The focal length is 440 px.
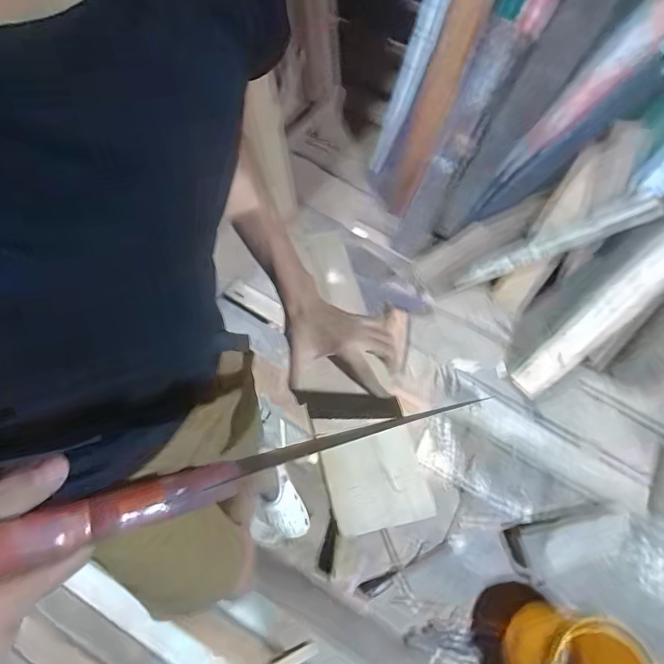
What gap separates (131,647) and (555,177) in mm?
1829

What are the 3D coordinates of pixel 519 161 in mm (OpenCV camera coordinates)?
(608, -557, 1434)

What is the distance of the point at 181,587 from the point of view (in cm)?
59.5

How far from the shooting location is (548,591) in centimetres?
127.7

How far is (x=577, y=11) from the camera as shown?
1200 mm

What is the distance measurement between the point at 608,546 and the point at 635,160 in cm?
119.0

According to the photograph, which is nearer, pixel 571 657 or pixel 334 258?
pixel 334 258

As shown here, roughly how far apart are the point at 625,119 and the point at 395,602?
1.570 metres

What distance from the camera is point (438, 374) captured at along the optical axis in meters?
1.508

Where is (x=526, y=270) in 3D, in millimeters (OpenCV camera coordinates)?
(670, -213, 1531)

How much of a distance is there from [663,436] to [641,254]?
0.609m

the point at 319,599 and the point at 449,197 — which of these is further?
the point at 449,197

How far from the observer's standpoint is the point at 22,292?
1.130ft

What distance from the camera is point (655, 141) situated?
1.382 m

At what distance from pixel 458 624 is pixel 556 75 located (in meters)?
1.580

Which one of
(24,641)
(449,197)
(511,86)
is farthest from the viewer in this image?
(449,197)

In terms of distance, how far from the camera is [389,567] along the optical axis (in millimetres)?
1264

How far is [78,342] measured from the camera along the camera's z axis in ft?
1.237

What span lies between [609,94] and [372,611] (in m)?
1.643

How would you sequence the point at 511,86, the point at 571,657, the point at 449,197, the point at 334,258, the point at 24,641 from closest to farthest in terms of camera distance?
the point at 334,258
the point at 24,641
the point at 571,657
the point at 511,86
the point at 449,197

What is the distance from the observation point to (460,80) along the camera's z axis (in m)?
1.350

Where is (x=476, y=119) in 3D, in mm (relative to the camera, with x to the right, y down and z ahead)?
(448, -659, 1359)
